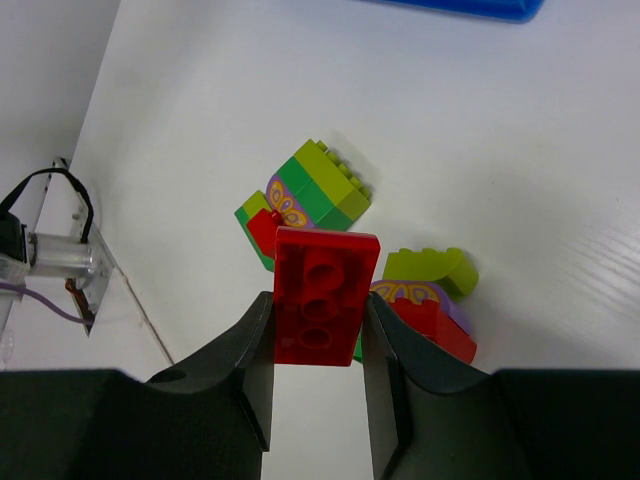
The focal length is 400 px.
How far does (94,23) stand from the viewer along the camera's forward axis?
75.0cm

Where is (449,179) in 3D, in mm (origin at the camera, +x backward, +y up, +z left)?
(-258, 43, -80)

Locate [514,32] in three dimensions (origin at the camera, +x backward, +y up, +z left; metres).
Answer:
(-0.240, 0.131, -0.116)

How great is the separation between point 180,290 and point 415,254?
31.3 cm

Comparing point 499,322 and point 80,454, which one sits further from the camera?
point 499,322

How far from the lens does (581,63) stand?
21.5cm

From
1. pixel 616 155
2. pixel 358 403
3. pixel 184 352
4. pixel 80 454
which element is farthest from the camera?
pixel 184 352

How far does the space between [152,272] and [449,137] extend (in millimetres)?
403

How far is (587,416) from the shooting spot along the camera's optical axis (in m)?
0.031

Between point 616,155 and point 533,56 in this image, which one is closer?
point 616,155

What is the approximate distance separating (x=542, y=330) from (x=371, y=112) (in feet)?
0.636

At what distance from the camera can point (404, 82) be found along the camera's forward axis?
28.8 centimetres

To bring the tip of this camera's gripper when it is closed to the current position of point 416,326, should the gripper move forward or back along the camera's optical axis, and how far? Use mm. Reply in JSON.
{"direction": "forward", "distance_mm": 52}

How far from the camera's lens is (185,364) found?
0.270 feet

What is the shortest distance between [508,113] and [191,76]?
401 millimetres

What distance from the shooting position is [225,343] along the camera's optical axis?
0.094 m

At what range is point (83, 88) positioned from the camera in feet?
2.615

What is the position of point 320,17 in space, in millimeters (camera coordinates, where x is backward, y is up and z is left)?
(-353, 205, 6)

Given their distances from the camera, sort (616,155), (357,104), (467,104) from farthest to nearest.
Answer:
1. (357,104)
2. (467,104)
3. (616,155)

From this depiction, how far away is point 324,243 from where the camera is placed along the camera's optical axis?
120 mm

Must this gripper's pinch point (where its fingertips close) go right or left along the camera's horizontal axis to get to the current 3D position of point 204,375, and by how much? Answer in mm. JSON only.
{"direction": "left", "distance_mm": 20}

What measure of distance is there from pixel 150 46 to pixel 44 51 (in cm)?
30.8

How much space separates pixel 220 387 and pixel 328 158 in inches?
9.46

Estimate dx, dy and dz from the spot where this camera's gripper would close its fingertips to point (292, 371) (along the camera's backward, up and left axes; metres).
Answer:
(-0.179, -0.084, 0.026)

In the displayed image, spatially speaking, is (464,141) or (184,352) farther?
(184,352)

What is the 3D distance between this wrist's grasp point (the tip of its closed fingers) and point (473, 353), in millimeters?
129

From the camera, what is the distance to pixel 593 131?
0.208 meters
